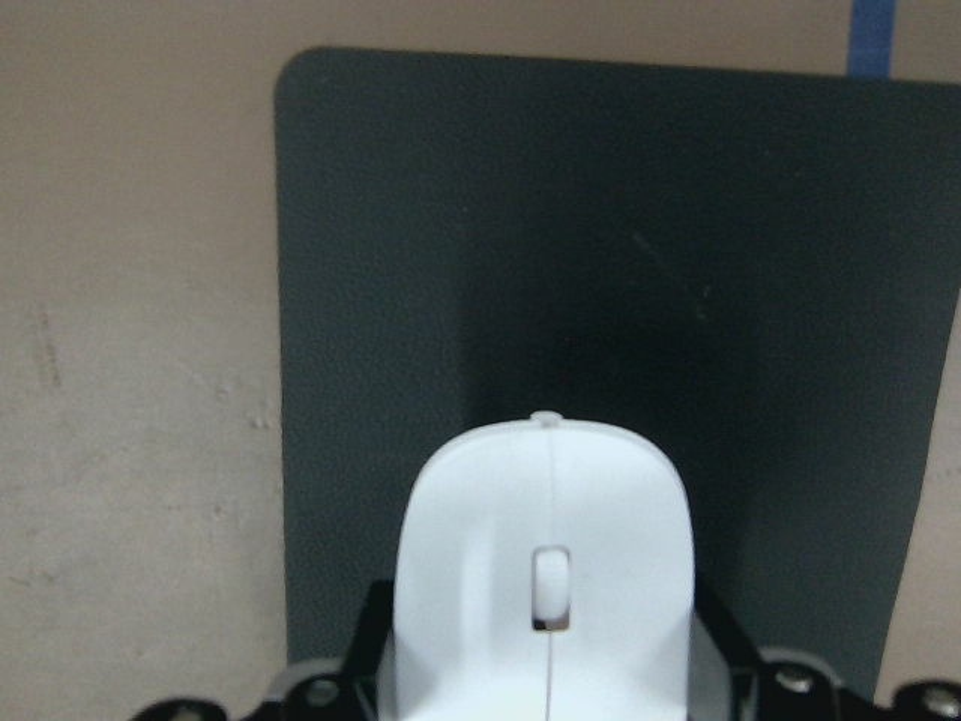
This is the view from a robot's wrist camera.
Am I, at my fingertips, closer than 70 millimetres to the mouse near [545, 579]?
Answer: yes
